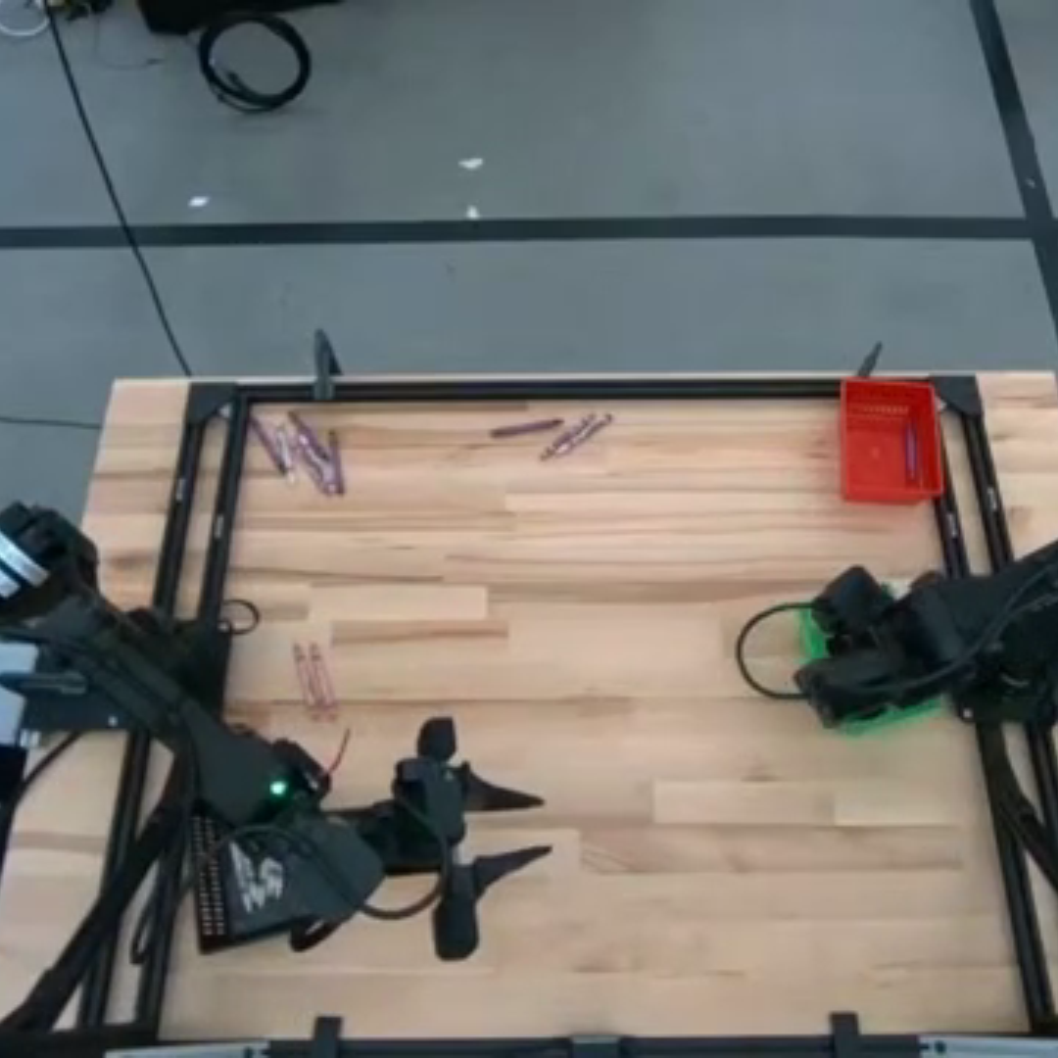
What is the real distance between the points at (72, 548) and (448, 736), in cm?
32.1
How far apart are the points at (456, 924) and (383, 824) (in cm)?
9.5
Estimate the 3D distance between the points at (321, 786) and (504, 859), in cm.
16.0
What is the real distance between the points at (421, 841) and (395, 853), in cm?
4.4
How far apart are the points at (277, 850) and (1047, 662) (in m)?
0.71
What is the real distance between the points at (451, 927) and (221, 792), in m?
0.20
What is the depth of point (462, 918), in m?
0.70
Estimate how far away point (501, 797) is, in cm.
78.4
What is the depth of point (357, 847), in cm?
65.0
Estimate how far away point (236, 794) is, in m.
0.70
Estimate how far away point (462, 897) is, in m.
0.71
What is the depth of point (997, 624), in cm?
72.9
